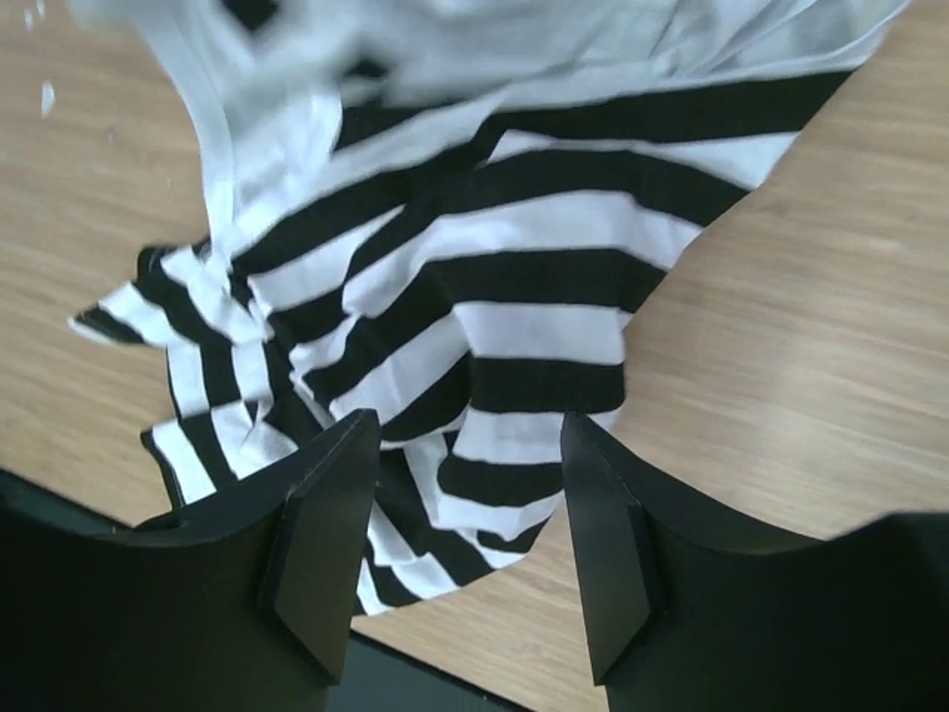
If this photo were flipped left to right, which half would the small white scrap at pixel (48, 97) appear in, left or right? right
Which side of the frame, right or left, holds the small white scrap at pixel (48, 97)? left
